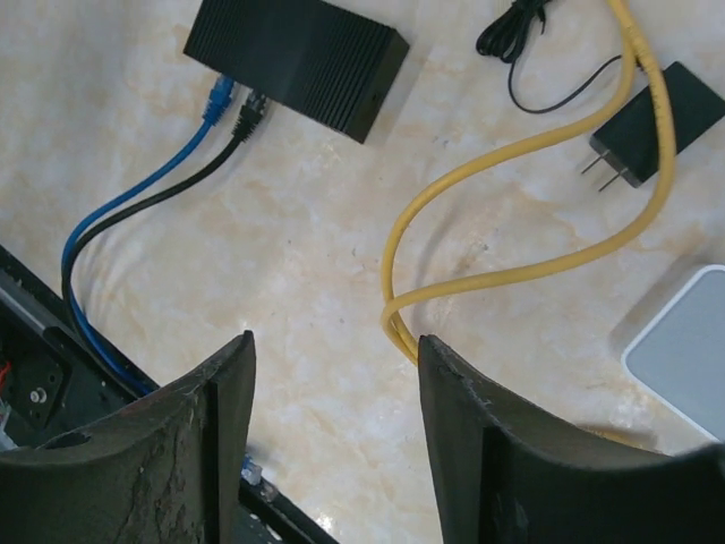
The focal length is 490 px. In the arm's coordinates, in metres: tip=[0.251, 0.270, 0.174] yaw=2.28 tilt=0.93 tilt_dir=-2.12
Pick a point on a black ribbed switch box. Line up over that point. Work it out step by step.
Black ribbed switch box: pixel (297, 48)
Going straight down, the gripper lands at: (441, 307)
Error right in the image ≈ -0.082 m
Error up in the image ≈ 0.160 m
Image right, in the arm's axes = (cos(yaw), sin(yaw)) = (cos(2.28), sin(2.28)) = (-0.651, 0.759)
Image up, in the arm's axes = (-sin(yaw), cos(yaw)) = (-0.759, -0.651)
Move = error right × image right + error up × image up = -0.082 × (-0.651, 0.759) + 0.160 × (-0.759, -0.651) = (-0.068, -0.166) m
New position = tip + move = (0.251, 0.270) + (-0.068, -0.166) = (0.183, 0.104) m
Length of the move = √((-0.068)² + (-0.166)²) = 0.179 m
Lined up before the move (within 0.02 m)? 0.179 ≥ 0.02, so no
